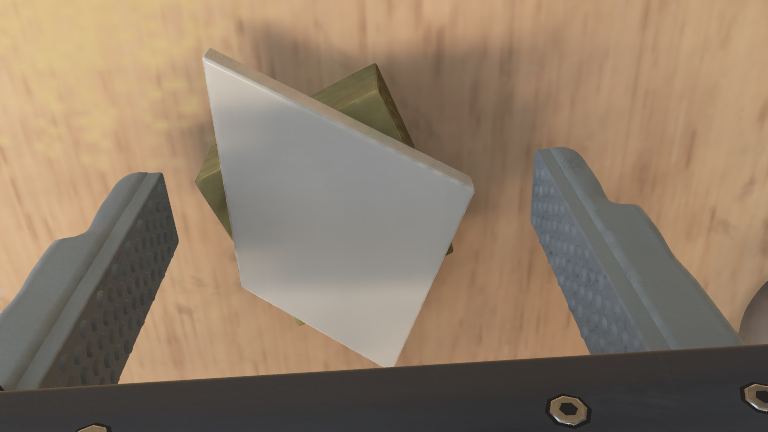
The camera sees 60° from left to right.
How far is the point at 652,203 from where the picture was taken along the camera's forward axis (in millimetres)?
199

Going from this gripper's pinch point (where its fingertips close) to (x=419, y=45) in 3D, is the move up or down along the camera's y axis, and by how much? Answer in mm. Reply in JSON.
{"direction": "up", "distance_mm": 39}

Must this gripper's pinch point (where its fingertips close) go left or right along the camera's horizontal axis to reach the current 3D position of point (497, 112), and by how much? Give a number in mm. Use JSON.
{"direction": "right", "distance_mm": 39}

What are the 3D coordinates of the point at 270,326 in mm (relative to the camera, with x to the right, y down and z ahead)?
(-37, 36, 217)

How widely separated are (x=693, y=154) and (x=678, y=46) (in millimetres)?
33

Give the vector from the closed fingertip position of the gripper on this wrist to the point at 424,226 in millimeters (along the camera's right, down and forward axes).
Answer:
(18, 7, 1)

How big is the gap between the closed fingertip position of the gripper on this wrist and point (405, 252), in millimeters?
20

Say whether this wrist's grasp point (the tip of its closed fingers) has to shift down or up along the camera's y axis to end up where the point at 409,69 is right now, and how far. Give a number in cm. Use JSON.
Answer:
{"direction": "up", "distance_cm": 3.4}

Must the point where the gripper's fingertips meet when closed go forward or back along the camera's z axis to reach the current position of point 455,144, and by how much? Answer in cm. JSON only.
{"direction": "forward", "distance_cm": 2.3}

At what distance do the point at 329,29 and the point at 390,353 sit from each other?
0.09m

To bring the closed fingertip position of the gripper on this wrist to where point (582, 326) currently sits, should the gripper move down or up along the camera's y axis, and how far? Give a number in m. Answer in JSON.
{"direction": "down", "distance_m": 0.026}

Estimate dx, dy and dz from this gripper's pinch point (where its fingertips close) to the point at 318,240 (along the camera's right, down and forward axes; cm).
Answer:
(-0.8, 1.1, 0.2)

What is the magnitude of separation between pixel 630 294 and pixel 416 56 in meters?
0.09

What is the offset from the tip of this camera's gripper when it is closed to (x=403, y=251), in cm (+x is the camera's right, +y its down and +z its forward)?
(1.3, 1.4, 0.5)

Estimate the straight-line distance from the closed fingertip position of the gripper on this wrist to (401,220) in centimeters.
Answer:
1.4

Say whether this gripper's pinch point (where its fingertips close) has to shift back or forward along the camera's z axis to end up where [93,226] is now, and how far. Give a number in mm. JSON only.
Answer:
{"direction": "back", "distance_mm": 27}

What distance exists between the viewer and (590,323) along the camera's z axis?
12.3 centimetres

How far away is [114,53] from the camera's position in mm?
171

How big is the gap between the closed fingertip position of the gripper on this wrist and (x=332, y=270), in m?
0.02

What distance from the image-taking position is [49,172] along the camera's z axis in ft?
0.61
